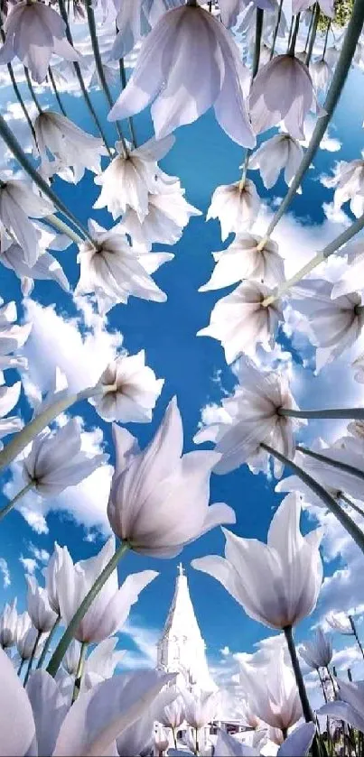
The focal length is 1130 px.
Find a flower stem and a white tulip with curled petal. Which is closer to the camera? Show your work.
Flower stem: pixel (85, 609), depth ≈ 53.7 cm
White tulip with curled petal: pixel (162, 491), depth ≈ 59.9 cm
Comparison: 53.7 < 59.9
Answer: flower stem
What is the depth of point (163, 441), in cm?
58.2
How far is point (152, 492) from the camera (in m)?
0.599
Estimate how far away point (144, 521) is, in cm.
60.1
